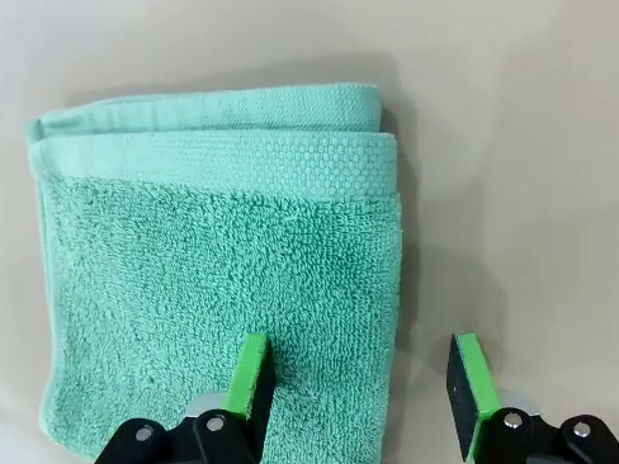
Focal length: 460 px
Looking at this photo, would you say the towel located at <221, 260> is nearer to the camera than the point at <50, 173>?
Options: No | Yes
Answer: Yes
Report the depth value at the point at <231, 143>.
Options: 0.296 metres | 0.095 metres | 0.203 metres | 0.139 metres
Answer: 0.139 metres
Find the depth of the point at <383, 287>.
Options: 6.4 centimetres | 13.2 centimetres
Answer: 13.2 centimetres
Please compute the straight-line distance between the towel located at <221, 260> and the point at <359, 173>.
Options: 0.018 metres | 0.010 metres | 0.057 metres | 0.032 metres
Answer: 0.057 metres
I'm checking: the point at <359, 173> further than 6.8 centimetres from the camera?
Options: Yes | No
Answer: Yes
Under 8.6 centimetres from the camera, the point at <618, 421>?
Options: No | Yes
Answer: No
